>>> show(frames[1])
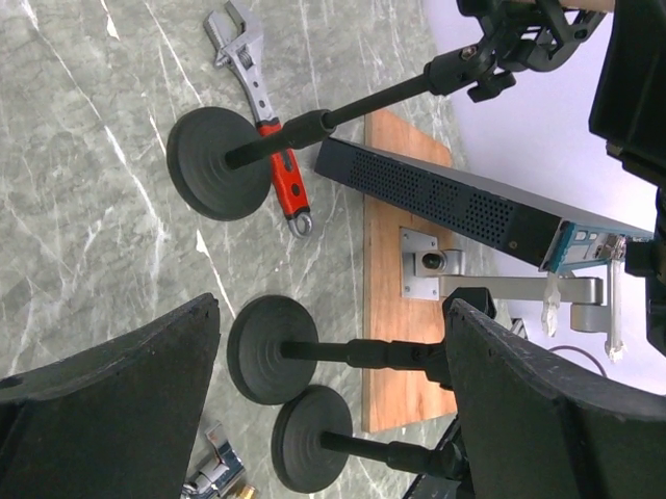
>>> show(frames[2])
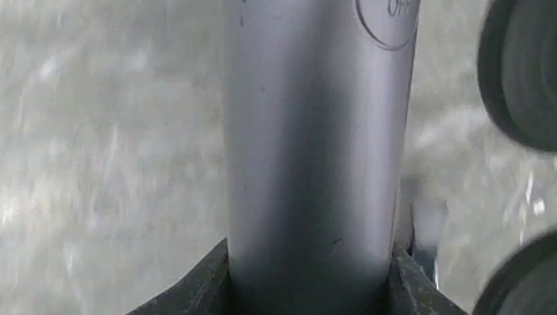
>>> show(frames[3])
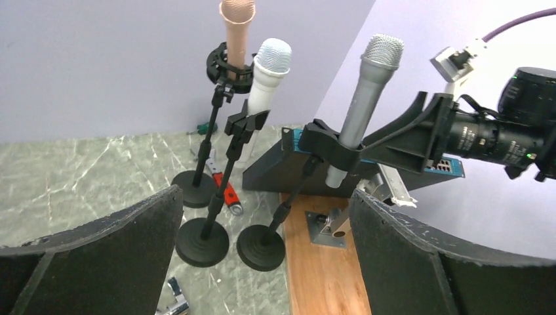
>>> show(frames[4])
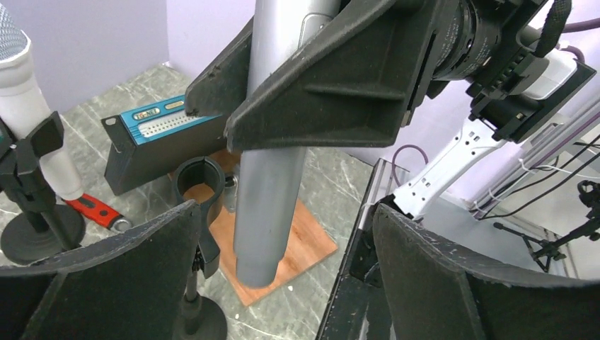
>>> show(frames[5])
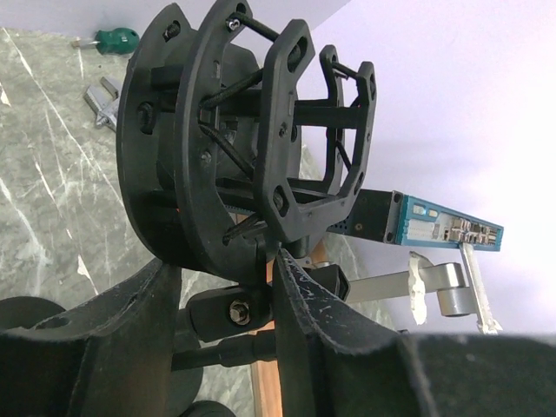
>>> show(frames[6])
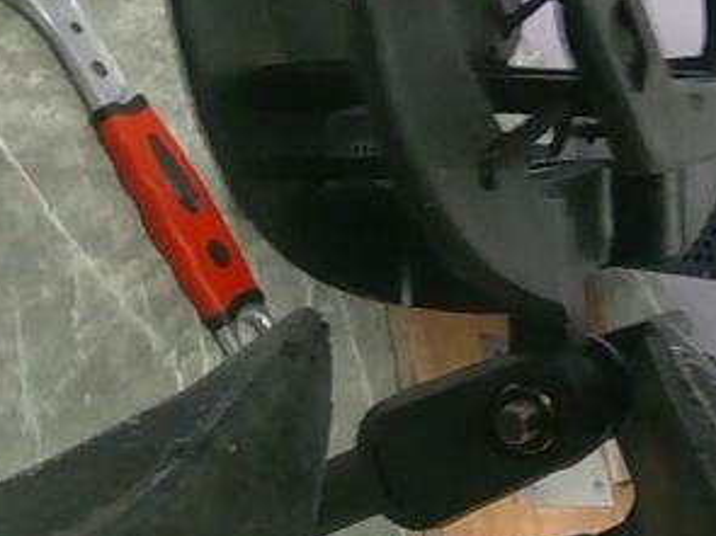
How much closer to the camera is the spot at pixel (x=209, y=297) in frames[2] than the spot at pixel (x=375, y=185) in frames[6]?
1.2 inches
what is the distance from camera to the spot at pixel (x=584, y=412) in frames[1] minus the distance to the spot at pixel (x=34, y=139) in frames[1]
roughly -10.7 inches
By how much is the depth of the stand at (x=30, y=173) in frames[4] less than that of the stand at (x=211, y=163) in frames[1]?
6.9 inches
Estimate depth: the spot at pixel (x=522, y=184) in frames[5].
roughly 28.7 inches
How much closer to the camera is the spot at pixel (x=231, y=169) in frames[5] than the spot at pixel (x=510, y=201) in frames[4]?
27.2 inches
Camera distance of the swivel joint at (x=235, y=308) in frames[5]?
roughly 5.7 inches
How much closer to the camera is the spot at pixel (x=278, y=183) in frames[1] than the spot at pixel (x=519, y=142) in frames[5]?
9.0 inches
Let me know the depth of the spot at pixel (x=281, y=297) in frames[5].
roughly 3.7 inches
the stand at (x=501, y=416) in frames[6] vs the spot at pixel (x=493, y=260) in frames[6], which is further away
the stand at (x=501, y=416) in frames[6]
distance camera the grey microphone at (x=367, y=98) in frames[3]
roughly 14.8 inches
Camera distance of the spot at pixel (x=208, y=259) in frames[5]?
roughly 4.1 inches
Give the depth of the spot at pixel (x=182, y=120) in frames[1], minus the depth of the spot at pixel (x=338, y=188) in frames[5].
9.6 inches
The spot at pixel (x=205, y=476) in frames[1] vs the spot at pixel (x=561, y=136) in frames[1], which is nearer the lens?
the spot at pixel (x=205, y=476) in frames[1]
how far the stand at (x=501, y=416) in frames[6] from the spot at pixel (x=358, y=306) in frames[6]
roughly 16.3 inches
